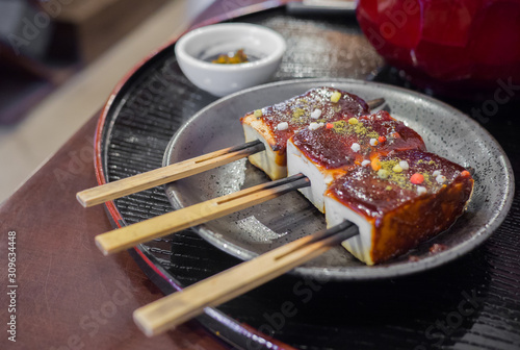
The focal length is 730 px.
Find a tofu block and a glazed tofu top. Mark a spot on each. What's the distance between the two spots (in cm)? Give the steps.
Tofu block: at (397, 202), depth ≈ 31.4 cm
Glazed tofu top: at (400, 182), depth ≈ 32.7 cm
Offset across the image ≈ 0.9 cm
Depth offset = 32.7 − 31.4 = 1.3 cm
Straight-line distance = √(offset across the image² + depth offset²) = √(0.9² + 1.3²) = 1.6 cm
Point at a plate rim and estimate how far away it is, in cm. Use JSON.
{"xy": [378, 269], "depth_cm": 29.9}
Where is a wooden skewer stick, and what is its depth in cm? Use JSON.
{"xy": [174, 171], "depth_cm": 34.7}
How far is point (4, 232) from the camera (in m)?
0.354
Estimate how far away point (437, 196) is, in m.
0.321
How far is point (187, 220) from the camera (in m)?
0.314
